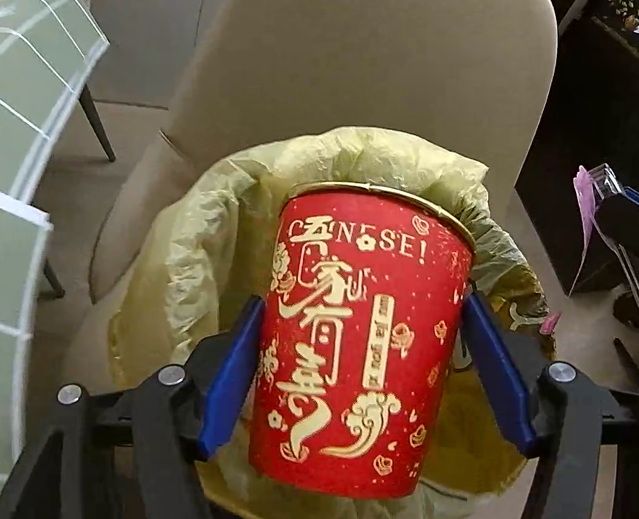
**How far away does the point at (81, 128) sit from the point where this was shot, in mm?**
The point at (81, 128) sits about 1037 millimeters away.

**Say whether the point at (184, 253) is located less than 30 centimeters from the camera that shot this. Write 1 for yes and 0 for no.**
1

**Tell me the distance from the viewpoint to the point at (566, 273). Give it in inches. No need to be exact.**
Close to 55 inches.

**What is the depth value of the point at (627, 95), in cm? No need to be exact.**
Estimated at 99 centimeters.

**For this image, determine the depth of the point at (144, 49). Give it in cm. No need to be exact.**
Close to 95 centimeters.

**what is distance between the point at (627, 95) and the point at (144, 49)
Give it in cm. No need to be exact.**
Looks like 181 centimeters.

